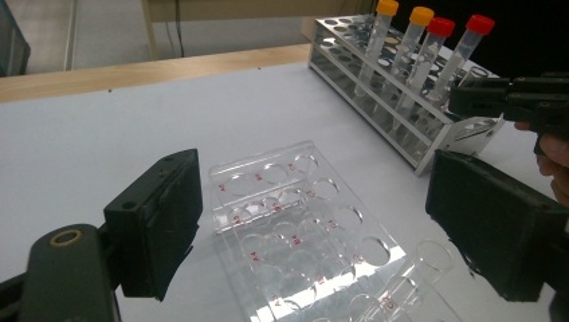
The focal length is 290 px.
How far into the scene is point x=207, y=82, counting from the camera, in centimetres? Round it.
39
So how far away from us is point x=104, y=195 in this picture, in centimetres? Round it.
25
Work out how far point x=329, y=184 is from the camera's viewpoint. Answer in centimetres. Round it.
19
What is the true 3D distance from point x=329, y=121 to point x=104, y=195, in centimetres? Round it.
25
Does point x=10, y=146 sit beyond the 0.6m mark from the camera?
No.
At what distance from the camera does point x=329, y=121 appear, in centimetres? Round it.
36
